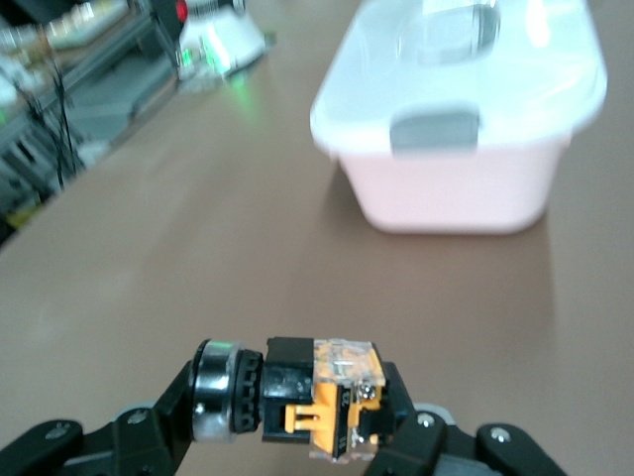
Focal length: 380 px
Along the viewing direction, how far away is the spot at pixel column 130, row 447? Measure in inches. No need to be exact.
Looks like 4 in.

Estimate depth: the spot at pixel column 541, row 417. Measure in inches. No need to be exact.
Somewhere near 11 in.

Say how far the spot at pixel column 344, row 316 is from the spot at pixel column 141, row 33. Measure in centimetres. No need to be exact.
Roughly 171 cm in a straight line.

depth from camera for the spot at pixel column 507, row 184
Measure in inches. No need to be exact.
The spot at pixel column 507, row 184 sits about 13 in away.

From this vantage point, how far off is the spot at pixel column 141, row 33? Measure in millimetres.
It's 1592 mm away.

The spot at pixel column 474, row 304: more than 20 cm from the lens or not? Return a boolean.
true

